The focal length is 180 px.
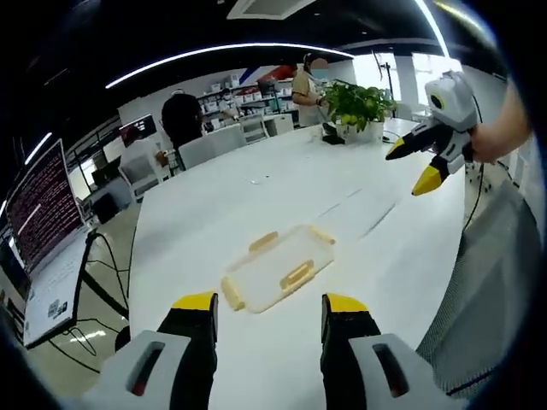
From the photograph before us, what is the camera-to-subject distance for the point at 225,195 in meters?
0.571

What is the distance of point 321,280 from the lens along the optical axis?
25.4 centimetres

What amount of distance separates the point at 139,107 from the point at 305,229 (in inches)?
236.48

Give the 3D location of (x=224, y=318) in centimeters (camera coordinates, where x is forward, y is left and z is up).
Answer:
(23.0, 6.8, -15.9)

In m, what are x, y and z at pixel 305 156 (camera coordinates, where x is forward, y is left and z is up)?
(0.714, -0.146, 0.228)

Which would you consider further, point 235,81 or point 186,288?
point 235,81

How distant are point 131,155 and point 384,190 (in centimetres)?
247.7

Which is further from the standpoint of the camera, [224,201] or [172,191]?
[172,191]

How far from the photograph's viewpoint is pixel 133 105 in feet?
11.433

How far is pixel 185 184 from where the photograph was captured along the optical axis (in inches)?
30.44

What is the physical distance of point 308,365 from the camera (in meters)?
0.153

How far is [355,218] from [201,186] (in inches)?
22.90

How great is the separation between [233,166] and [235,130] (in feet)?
1.482

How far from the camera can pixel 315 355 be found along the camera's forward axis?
0.161 meters

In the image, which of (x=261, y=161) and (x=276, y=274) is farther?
(x=261, y=161)

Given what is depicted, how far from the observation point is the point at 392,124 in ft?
3.706

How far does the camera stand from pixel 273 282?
27.1 centimetres

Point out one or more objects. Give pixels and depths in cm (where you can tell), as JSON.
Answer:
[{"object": "laptop", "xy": [39, 248]}, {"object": "clear plastic container", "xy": [278, 270]}, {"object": "potted plant", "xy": [357, 102], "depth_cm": 65.5}, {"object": "white table", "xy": [256, 179], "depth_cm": 61.7}]
